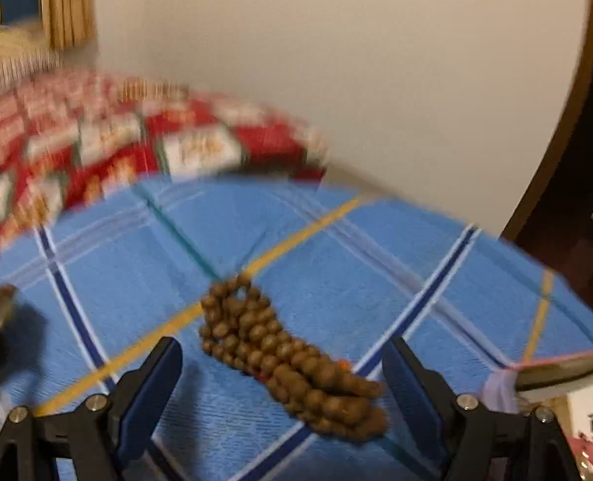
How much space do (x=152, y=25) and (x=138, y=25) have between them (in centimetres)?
14.8

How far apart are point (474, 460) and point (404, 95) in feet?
3.901

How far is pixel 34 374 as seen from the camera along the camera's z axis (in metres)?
0.094

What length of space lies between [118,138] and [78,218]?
15.9 cm

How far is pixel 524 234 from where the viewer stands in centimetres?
144.6

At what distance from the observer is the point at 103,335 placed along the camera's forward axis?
121mm

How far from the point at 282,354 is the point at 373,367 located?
5.0 centimetres

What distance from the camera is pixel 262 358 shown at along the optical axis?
0.109 metres

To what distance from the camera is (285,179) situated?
1.206 ft

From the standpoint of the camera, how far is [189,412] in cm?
10.6

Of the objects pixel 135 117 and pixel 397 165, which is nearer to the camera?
pixel 135 117

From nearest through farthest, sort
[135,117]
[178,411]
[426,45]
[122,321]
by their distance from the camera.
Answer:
1. [178,411]
2. [122,321]
3. [135,117]
4. [426,45]

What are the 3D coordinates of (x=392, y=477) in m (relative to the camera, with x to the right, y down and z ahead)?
(0.043, 0.098, 0.092)

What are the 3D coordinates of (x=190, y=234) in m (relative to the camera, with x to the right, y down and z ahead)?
(-0.062, -0.004, 0.169)

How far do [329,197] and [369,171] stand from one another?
3.731ft

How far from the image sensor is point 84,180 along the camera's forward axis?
225 mm

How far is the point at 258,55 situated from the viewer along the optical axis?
1238mm

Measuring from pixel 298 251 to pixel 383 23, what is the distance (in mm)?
1130

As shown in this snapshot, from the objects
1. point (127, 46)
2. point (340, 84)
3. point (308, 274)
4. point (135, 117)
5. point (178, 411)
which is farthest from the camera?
point (127, 46)

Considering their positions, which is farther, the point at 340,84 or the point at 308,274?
the point at 340,84

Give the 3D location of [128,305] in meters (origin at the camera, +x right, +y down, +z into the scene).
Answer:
(-0.086, 0.032, 0.134)

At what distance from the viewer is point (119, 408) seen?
0.064 m

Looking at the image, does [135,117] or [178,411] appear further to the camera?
[135,117]
